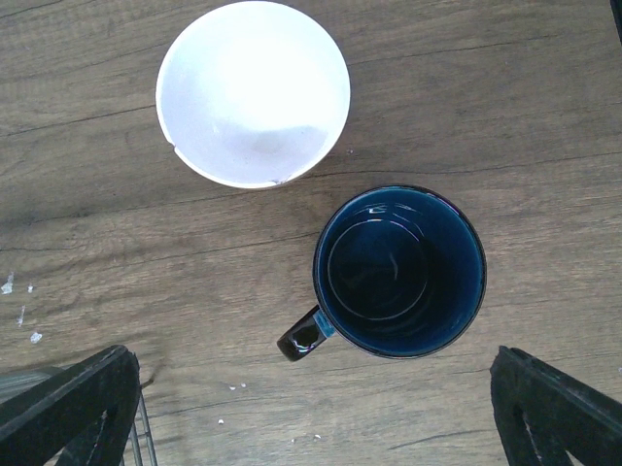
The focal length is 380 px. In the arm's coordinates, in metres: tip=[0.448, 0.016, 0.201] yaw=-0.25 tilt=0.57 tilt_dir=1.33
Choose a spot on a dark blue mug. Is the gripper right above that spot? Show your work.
Dark blue mug: pixel (398, 273)
Going straight down, the gripper lands at: (316, 324)
Gap right in the picture ≈ 0.059 m
Gap up in the picture ≈ 0.029 m
Picture right, in the arm's axes = (cos(yaw), sin(yaw)) = (cos(-0.25), sin(-0.25)) = (0.969, -0.247)
Picture up, in the arm's axes = (-sin(yaw), cos(yaw)) = (0.247, 0.969)
Move = gap right × picture right + gap up × picture up = 0.059 × (0.969, -0.247) + 0.029 × (0.247, 0.969) = (0.064, 0.014) m
New position = tip + move = (0.448, 0.016) + (0.064, 0.014) = (0.512, 0.030) m
Length of the move = √(0.064² + 0.014²) = 0.066 m
Lined up (within 0.02 m)? 0.066 ≥ 0.02, so no
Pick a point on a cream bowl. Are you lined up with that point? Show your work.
Cream bowl: pixel (254, 92)
Going straight down, the gripper lands at: (316, 324)
Gap right in the picture ≈ -0.047 m
Gap up in the picture ≈ 0.163 m
Picture right, in the arm's axes = (cos(yaw), sin(yaw)) = (cos(-0.25), sin(-0.25)) = (0.969, -0.247)
Picture up, in the arm's axes = (-sin(yaw), cos(yaw)) = (0.247, 0.969)
Move = gap right × picture right + gap up × picture up = -0.047 × (0.969, -0.247) + 0.163 × (0.247, 0.969) = (-0.005, 0.170) m
New position = tip + move = (0.448, 0.016) + (-0.005, 0.170) = (0.443, 0.186) m
Length of the move = √((-0.005)² + 0.170²) = 0.170 m
Lined up (within 0.02 m)? 0.170 ≥ 0.02, so no
